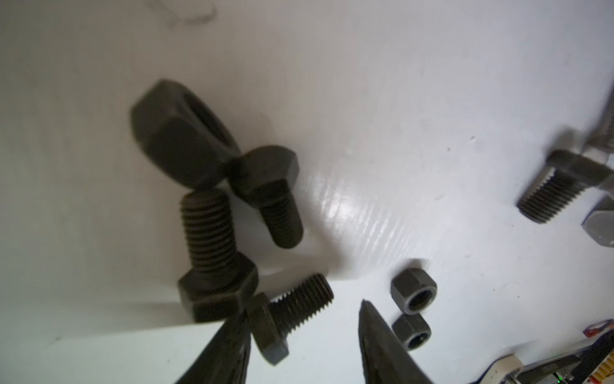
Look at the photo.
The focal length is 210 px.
depth reading for the black hexagonal nut at pixel [179, 132] = 4.1 centimeters
greater camera distance (pixel [507, 193], pixel [152, 257]) = Pixel [507, 193]
pixel [341, 289] distance from viewpoint = 10.9 centimeters
depth at the white tabletop at pixel [431, 116] = 7.6 centimeters
the short black hex-head bolt at pixel [291, 316] z distance from camera = 8.9 centimeters
